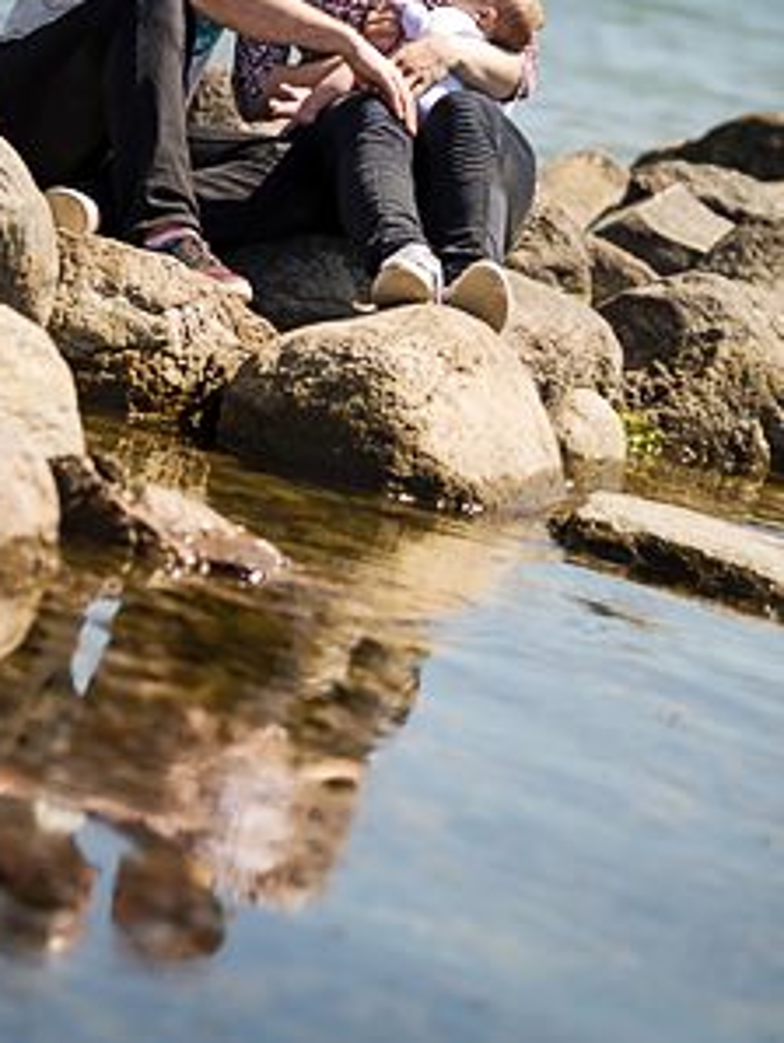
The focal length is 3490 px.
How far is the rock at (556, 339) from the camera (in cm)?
857.8
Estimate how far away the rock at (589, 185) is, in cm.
1286.7
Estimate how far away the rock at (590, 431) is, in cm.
832.8
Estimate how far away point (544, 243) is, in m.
9.94
